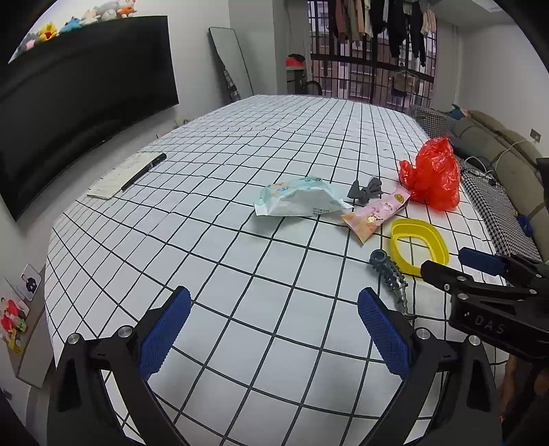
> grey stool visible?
No
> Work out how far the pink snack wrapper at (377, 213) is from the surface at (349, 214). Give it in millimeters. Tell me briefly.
Estimated: 34mm.
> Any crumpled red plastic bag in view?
Yes
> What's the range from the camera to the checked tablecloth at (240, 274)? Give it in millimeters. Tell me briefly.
194mm from the camera.
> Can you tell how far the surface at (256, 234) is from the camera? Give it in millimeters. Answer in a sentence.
I'd estimate 232mm.
